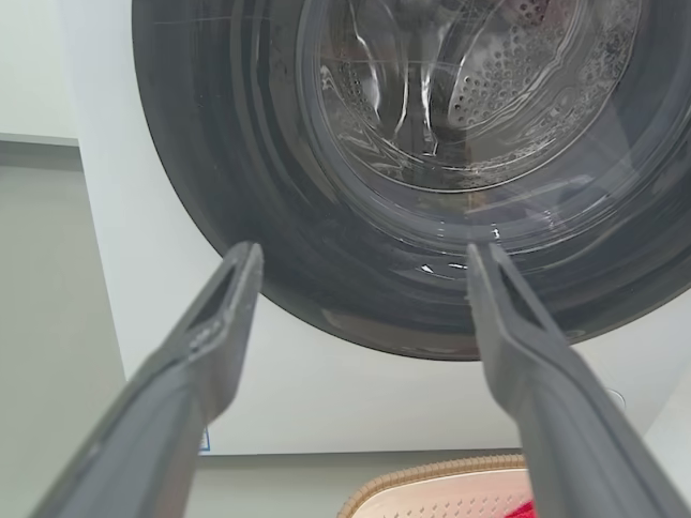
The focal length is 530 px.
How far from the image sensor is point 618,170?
1.411 ft

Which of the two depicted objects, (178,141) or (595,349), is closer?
(178,141)

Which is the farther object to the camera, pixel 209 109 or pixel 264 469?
pixel 264 469

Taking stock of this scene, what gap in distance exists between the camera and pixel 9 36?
33.89 inches

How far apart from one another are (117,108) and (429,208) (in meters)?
0.264

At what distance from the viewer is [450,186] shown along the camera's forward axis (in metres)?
0.461

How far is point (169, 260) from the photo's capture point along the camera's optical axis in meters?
0.482

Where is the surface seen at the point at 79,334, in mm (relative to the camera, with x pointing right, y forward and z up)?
(-359, 720, -103)

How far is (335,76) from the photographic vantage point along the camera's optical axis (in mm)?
402

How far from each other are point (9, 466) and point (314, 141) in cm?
48.6

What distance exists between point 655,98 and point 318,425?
0.475 metres

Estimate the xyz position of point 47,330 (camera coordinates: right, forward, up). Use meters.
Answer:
(-0.402, 0.718, -0.097)

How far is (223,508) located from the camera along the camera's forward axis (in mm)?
571

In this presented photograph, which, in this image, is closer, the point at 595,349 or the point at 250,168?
the point at 250,168

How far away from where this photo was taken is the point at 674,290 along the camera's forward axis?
451mm

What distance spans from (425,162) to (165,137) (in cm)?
21.4

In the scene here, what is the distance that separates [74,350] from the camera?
27.54 inches

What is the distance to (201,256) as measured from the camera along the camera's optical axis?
47.9cm

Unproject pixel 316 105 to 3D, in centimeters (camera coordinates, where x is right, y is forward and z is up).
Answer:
(-2.1, 40.4, 12.0)

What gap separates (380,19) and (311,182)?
13.6 centimetres

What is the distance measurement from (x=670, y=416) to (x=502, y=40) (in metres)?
0.648
